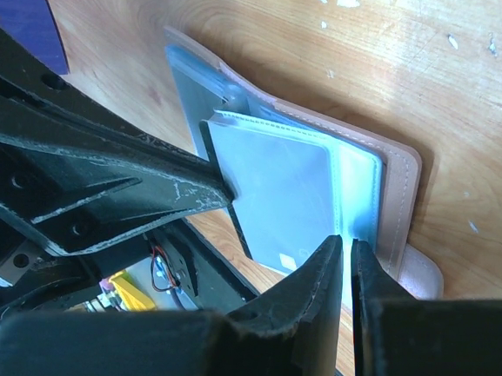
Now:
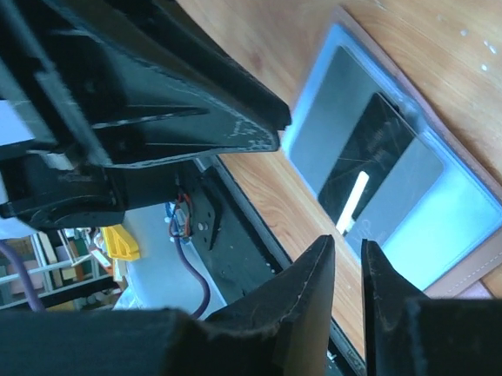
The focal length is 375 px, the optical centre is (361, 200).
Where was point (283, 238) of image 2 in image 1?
[242, 269]
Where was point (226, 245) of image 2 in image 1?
[207, 287]
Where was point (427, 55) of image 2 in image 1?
[271, 31]
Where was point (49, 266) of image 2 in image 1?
hidden
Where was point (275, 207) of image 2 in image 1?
[225, 239]
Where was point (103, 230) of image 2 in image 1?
[120, 295]
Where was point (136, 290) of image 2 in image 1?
hidden
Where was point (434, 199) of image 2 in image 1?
[330, 196]
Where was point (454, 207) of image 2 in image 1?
[351, 200]
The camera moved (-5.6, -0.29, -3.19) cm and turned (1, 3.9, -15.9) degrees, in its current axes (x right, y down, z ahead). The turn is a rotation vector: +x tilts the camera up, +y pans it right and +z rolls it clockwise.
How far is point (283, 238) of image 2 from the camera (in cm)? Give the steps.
Same point in image 1: (242, 269)
Lens distortion: small
With the camera's turn undone = (242, 269) rotated by (-1, -3.9, 15.9) degrees = (197, 238)
Shift in x = 197 − 283 = -86 px
Pixels from centre = 197 − 361 = -164 px
Depth = (focal length × move right − pixels from centre × move ahead) ÷ shift = (375 × (-5.6) − (-164) × (-3.19)) ÷ (-86) = (-2100 − 523.16) ÷ (-86) = -2623.16 ÷ (-86) = 30.5 cm
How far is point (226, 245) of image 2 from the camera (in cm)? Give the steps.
Same point in image 1: (207, 287)
Lens distortion: small
With the camera's turn undone = (207, 287) rotated by (-1, -3.9, 15.9) degrees = (156, 246)
Shift in x = 156 − 226 = -70 px
Pixels from centre = 156 − 361 = -205 px
Depth = (focal length × move right − pixels from centre × move ahead) ÷ shift = (375 × (-5.6) − (-205) × (-3.19)) ÷ (-70) = (-2100 − 653.95) ÷ (-70) = -2753.95 ÷ (-70) = 39.3 cm
